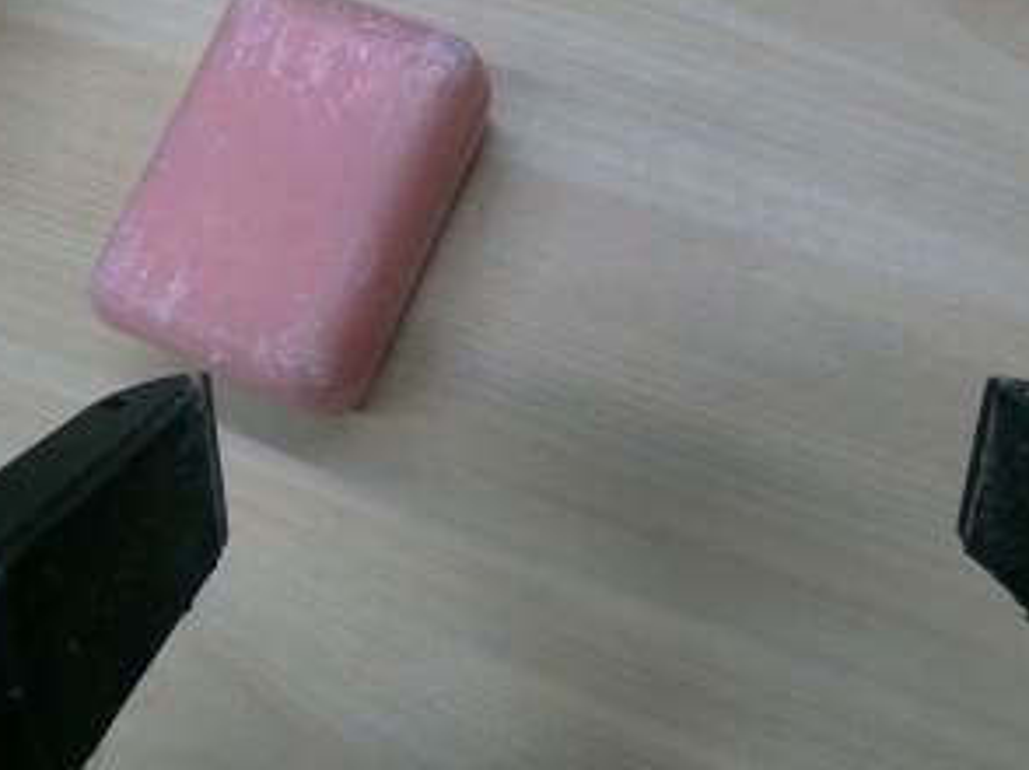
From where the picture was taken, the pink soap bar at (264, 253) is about 5.4 in away.
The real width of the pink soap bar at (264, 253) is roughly 2.1 in.
